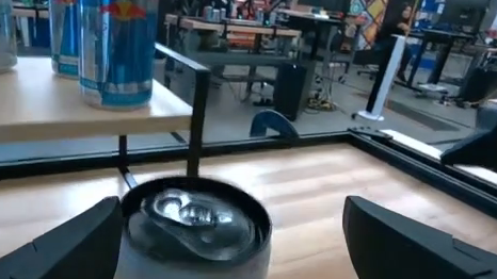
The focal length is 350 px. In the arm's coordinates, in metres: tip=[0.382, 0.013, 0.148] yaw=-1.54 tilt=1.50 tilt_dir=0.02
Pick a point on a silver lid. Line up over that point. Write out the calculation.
Silver lid: pixel (196, 212)
Spot straight below the gripper: (218, 270)
Offset right in the picture ~ -0.009 m
Offset up in the picture ~ 0.024 m
Picture right, in the arm's axes = (cos(yaw), sin(yaw)) = (cos(-1.54), sin(-1.54)) = (0.031, -1.000)
Picture up, in the arm's axes = (-sin(yaw), cos(yaw)) = (1.000, 0.031)
Move = offset right * picture right + offset up * picture up = -0.009 * (0.031, -1.000) + 0.024 * (1.000, 0.031) = (0.024, 0.010) m
Goal = tip + move = (0.382, 0.013) + (0.024, 0.010) = (0.406, 0.023) m
Length of the move = sqrt(0.024**2 + 0.010**2) = 0.026 m
Lined up before the move (within 0.02 m)? 0.026 >= 0.02, so no
